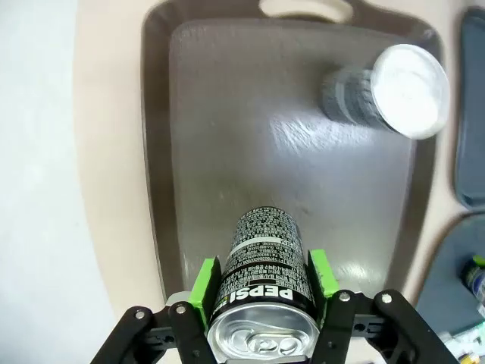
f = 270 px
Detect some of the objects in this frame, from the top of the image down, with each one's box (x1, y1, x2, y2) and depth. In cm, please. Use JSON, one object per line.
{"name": "dark gray tray", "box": [142, 0, 440, 295], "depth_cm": 24.6}
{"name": "brown plastic tray", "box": [142, 0, 440, 296], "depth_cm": 28.9}
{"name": "can with white lid", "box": [321, 44, 450, 140], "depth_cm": 12.5}
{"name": "dark gray tray", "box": [417, 215, 485, 334], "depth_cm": 33.3}

